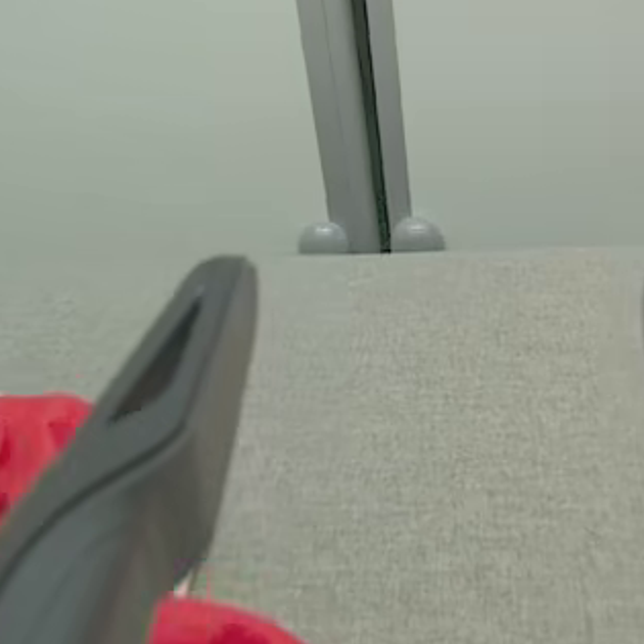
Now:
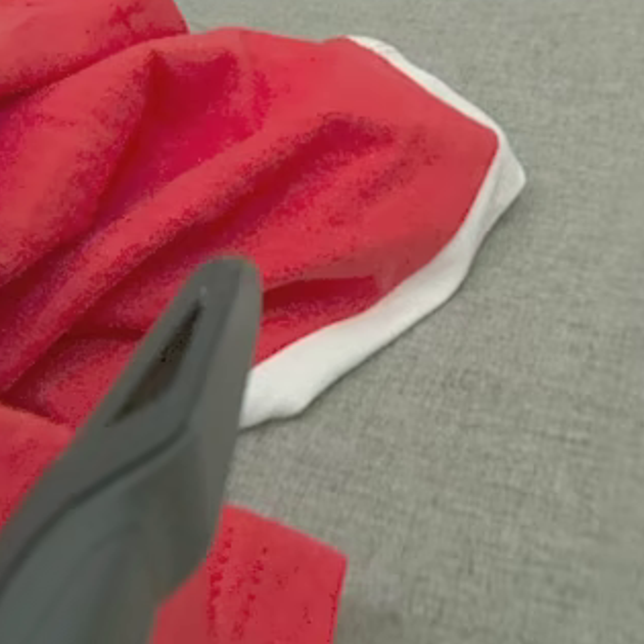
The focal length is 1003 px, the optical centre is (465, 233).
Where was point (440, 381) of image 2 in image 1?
out of view
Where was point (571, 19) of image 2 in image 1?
hidden
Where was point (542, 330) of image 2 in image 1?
hidden
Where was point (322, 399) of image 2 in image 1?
out of view
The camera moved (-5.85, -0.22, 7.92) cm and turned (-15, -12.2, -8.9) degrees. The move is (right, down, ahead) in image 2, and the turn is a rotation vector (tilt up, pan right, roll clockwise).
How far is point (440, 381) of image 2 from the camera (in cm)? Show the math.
In image 1: out of view, so can't triangulate
Estimated depth ≈ 19.8 cm
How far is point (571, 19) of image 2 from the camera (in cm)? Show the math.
In image 1: hidden, so can't triangulate
Estimated depth ≈ 31.7 cm
